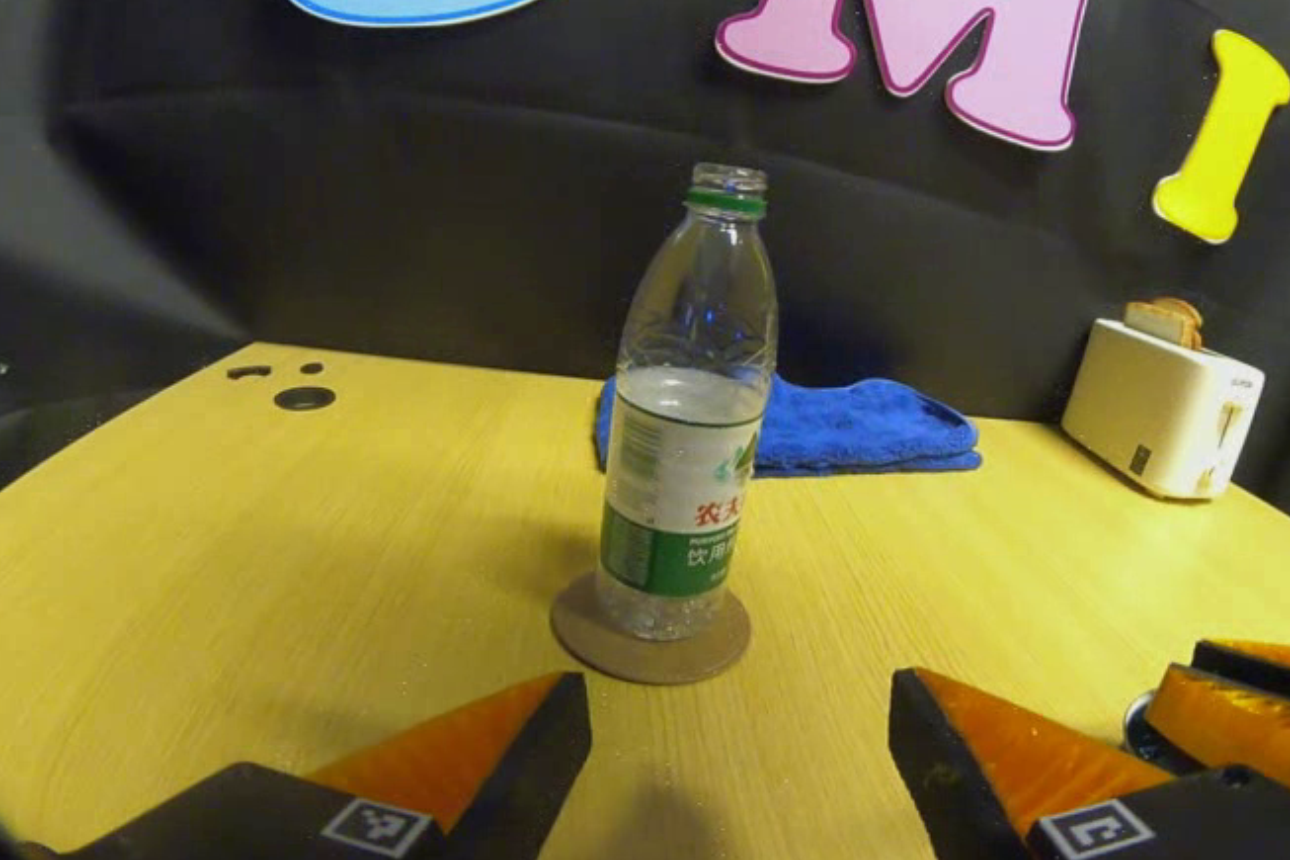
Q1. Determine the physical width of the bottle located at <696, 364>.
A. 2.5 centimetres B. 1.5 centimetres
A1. A

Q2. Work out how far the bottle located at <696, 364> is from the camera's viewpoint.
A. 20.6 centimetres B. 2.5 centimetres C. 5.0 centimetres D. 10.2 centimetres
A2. D

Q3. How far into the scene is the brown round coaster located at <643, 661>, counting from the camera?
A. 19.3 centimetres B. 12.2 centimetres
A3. B

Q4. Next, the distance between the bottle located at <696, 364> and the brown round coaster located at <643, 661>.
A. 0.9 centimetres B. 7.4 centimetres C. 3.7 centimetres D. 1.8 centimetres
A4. B

